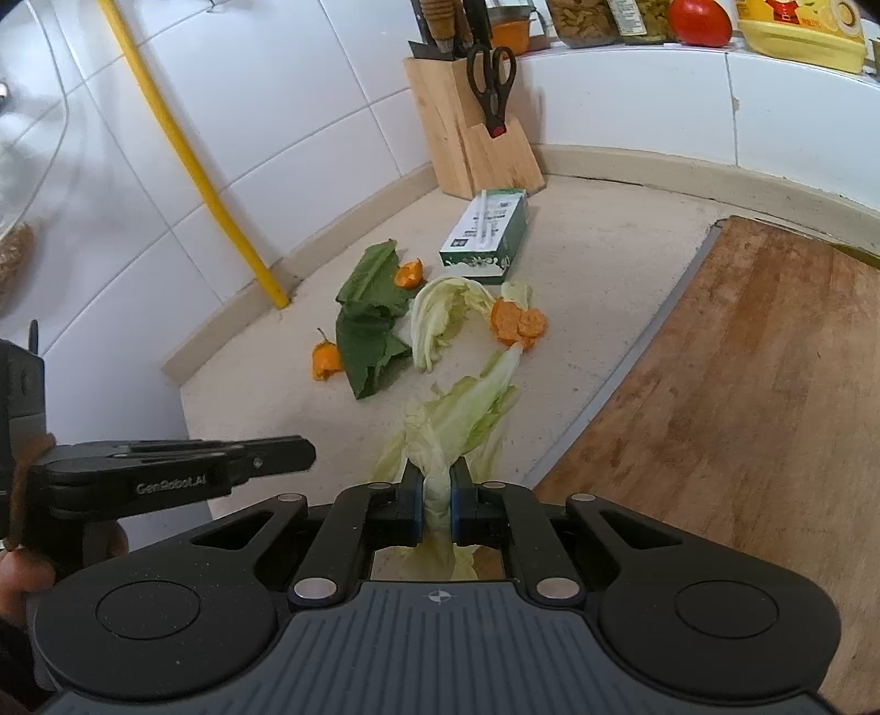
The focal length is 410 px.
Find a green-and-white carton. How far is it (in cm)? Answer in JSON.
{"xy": [487, 234], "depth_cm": 35.3}
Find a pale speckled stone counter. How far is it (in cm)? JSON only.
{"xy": [594, 264], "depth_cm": 34.0}
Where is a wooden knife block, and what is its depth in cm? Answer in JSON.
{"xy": [468, 143], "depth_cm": 43.4}
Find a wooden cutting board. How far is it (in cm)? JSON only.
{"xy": [743, 374], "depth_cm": 18.9}
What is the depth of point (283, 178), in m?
0.48
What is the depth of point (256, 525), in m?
0.08
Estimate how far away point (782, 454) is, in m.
0.15
